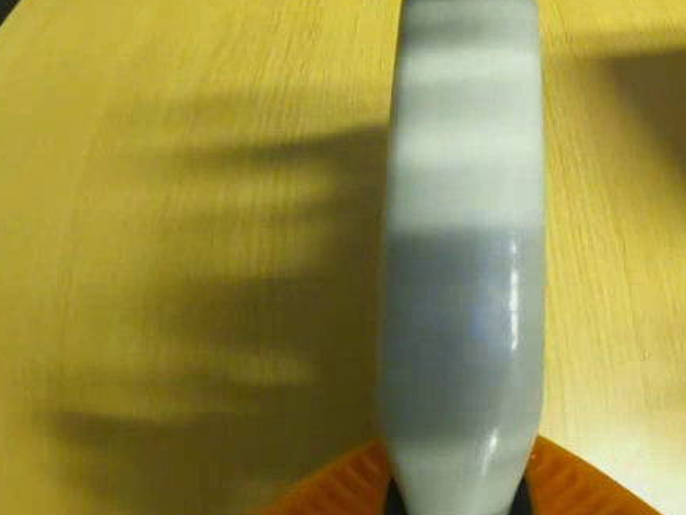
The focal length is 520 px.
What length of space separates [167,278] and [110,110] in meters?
0.126

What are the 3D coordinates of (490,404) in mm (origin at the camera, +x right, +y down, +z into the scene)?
(29, 35, 97)

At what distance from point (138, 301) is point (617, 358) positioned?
0.665 feet

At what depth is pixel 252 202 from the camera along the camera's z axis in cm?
22.2

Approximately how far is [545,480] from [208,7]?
333 millimetres

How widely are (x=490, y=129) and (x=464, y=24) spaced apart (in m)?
0.036

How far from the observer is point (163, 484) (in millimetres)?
188

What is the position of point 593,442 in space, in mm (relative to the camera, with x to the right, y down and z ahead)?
(90, 84, 165)

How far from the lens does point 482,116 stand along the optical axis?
0.109 m

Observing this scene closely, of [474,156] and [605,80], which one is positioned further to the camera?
[605,80]

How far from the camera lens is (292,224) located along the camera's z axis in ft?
0.707

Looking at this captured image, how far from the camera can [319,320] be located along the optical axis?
0.200 meters

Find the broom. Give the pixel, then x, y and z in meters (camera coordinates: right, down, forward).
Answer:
(463, 260), at (0.025, 0.001, 0.103)

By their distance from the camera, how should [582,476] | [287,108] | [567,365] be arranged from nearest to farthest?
1. [582,476]
2. [567,365]
3. [287,108]

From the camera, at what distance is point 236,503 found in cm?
18.1

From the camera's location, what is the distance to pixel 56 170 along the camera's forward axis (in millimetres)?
253

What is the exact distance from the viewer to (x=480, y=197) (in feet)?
0.344

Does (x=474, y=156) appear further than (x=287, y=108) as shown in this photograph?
No
